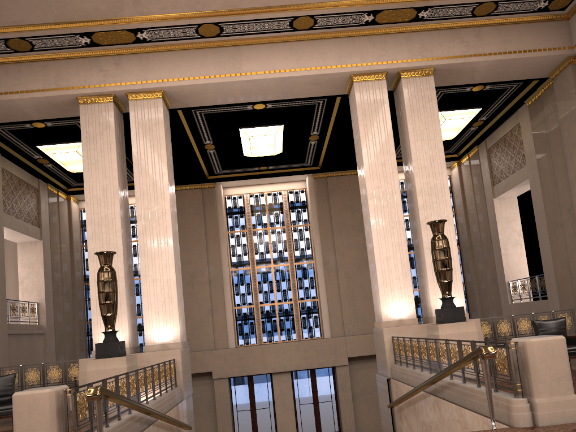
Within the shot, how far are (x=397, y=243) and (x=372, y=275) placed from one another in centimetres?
85

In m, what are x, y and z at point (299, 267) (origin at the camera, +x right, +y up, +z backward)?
(0.40, -1.82, -17.45)

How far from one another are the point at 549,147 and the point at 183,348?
32.3 ft

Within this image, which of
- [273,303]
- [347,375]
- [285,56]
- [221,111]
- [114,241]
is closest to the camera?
[114,241]

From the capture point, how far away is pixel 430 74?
1109 cm

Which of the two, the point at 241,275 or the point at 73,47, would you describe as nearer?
the point at 73,47

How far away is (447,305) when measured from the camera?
8642 mm

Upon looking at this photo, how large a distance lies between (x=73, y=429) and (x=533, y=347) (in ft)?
14.5

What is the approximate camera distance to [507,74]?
1177cm

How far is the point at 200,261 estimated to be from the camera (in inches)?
660

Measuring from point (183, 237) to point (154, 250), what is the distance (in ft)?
22.6

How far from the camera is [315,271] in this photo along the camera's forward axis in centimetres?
1743

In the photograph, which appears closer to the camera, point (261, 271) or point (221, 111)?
point (221, 111)

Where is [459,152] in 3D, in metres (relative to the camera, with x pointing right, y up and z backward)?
(5.86, 2.14, -17.33)

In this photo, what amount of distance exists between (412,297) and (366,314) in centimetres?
671

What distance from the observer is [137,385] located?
21.9ft

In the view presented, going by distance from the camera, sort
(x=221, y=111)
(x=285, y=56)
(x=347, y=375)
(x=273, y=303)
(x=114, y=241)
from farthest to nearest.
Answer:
(x=273, y=303), (x=347, y=375), (x=221, y=111), (x=285, y=56), (x=114, y=241)

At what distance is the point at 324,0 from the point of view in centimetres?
1011

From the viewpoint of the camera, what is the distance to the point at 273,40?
10964 mm

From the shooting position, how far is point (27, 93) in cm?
1056

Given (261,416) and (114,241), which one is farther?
(261,416)

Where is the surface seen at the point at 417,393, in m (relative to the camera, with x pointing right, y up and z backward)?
(1.91, -2.60, -7.09)

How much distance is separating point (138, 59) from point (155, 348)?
5.98m
